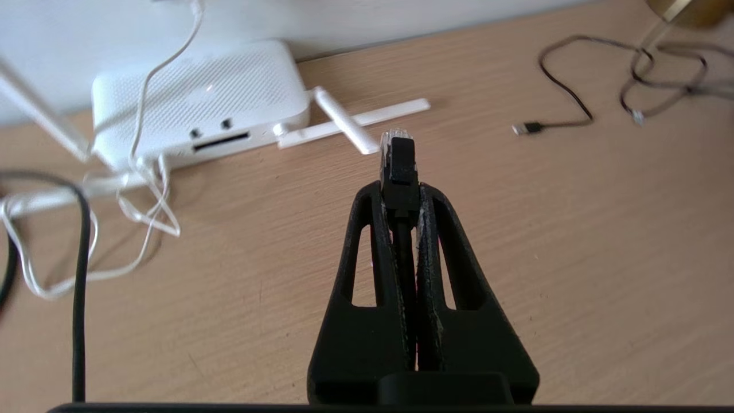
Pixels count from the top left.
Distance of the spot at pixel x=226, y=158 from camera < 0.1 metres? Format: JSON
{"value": false}
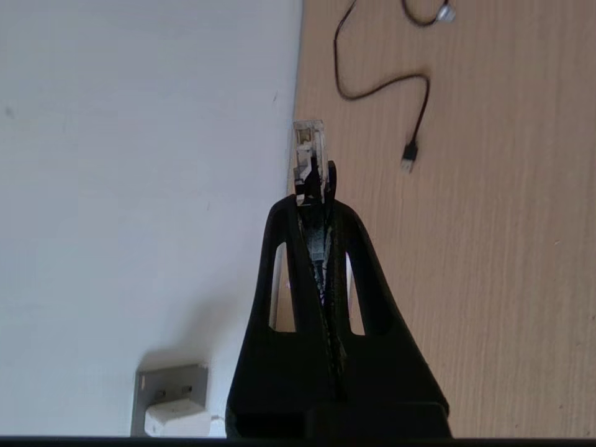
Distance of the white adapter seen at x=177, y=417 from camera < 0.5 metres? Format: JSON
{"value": true}
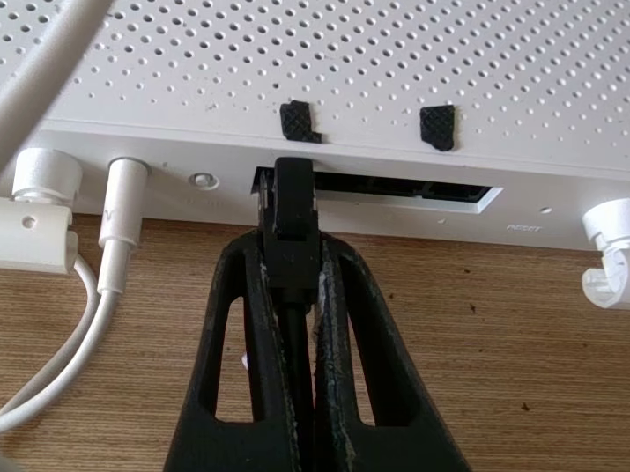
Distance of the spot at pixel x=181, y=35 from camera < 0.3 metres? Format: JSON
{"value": true}
